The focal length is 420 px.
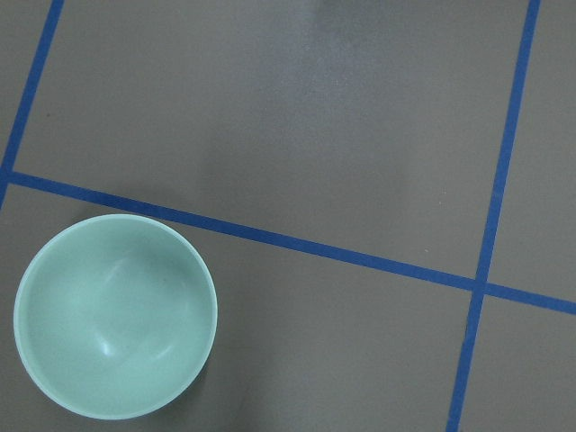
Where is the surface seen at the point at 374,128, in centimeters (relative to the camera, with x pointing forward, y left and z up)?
(35.0, -7.3, 7.3)

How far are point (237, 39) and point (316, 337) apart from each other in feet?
0.846

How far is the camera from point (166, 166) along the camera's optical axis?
342 mm

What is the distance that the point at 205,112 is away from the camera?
346 millimetres

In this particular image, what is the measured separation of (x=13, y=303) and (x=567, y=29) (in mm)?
521

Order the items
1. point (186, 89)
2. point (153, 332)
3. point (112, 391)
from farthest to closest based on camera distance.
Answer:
point (186, 89) > point (153, 332) > point (112, 391)

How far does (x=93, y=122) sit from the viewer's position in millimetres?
343

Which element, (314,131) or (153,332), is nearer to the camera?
(153,332)

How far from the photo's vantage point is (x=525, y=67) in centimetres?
35.8

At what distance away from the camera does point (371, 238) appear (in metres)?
0.343

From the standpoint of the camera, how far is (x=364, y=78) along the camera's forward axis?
35.3 centimetres

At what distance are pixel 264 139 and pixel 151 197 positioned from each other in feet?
0.341

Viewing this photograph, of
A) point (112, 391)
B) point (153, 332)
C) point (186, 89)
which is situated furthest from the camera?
point (186, 89)

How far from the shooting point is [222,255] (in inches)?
13.33

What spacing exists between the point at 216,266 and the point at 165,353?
0.076m

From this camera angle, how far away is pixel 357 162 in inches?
13.68

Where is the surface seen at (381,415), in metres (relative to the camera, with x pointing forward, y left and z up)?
(0.334, -0.075, -0.162)

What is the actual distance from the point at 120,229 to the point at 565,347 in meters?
0.366

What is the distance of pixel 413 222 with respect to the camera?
345 millimetres

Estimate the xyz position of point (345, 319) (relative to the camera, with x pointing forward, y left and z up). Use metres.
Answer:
(0.338, -0.046, -0.086)

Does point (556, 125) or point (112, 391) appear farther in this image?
point (556, 125)

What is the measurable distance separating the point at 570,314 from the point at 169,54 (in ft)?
1.310
